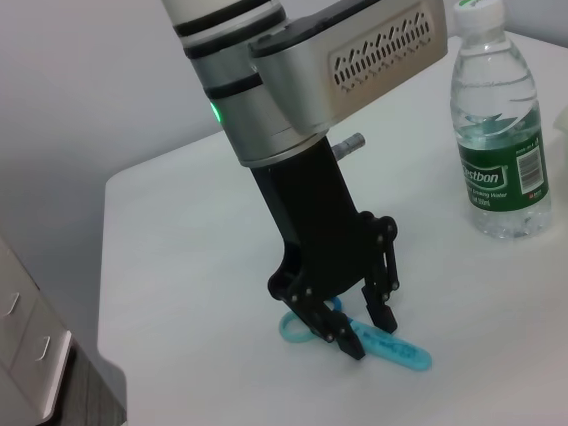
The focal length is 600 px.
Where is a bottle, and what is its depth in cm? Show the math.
Pixel: (493, 93)
Edges: (453, 123), (538, 109)
Size in pixels = √((538 − 453)² + (123 − 109)²) = 86 px
Physical size ≈ 5.8 cm
Distance from the camera = focal length × physical size / size in pixels = 600 × 5.8 / 86 = 40.5 cm
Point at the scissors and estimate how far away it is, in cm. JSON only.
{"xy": [378, 343], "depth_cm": 40.4}
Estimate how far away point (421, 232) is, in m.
0.510
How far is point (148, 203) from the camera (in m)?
0.728
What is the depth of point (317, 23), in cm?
27.6
